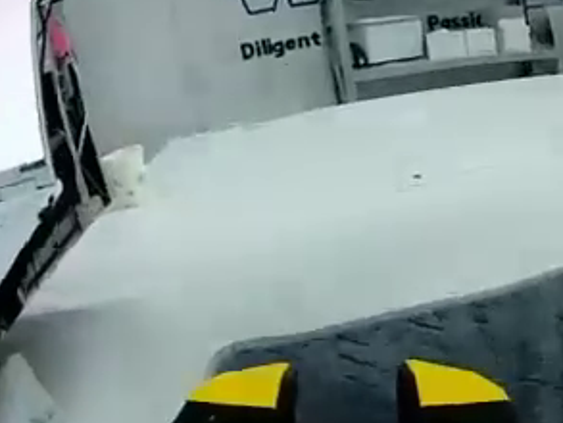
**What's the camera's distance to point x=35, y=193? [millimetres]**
273 millimetres

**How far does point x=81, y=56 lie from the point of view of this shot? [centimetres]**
236.9 centimetres

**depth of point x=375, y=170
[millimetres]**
548 millimetres

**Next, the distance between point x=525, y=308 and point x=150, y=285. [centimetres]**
33.3 centimetres

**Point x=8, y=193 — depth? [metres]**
0.273 metres

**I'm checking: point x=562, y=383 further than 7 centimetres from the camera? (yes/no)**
yes

